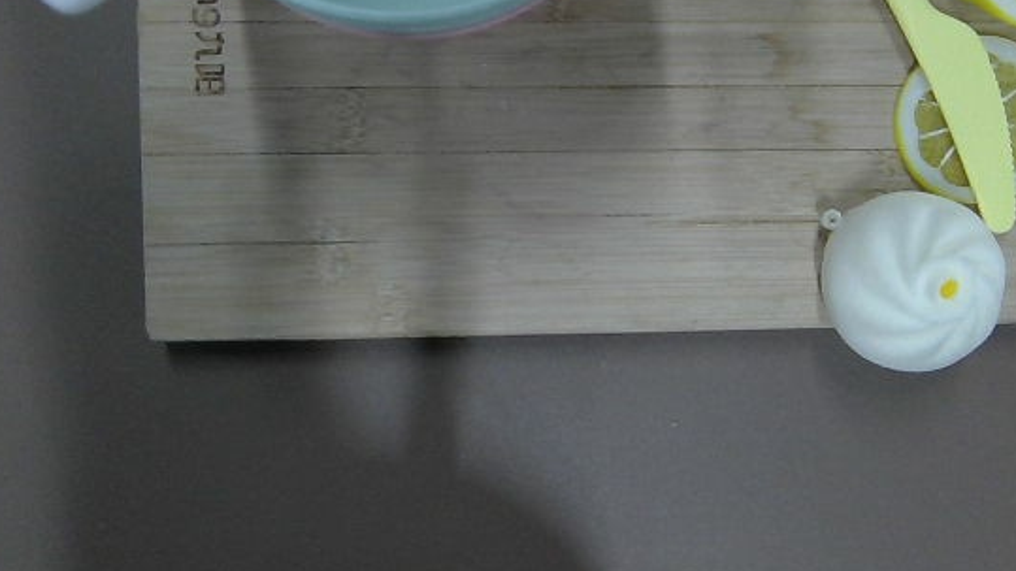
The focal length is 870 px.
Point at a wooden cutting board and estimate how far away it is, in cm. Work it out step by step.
Position in the image: (619, 159)
Opposite edges: (139, 45), (895, 28)
Apparent size = sqrt((895 - 139)^2 + (45 - 28)^2) = 756 px
Physical size ≈ 26.1 cm
Depth = focal length * physical size / apparent size = 870 * 26.1 / 756 = 30.0 cm
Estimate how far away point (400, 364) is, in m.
0.315
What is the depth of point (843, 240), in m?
0.289
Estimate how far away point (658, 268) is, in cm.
30.5
